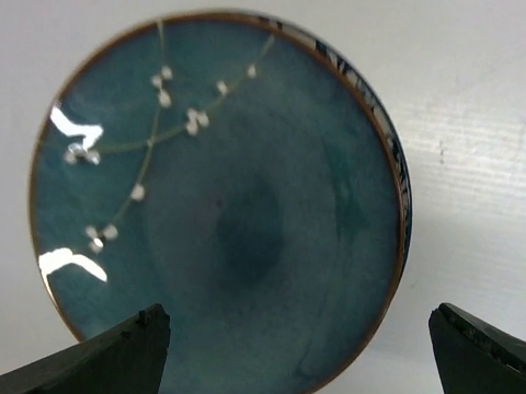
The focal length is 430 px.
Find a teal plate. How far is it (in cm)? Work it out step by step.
Position in the image: (218, 180)
Edges: (63, 87), (378, 323)
Span in pixels = sqrt((378 - 63)**2 + (323 - 87)**2) = 394 px
Actual span ~ 20.7 cm
Distance from the camera = focal length * actual span / span in pixels = 430 * 20.7 / 394 = 22.6 cm
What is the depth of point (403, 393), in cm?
27.6
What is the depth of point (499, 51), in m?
0.231
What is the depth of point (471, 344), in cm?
11.2
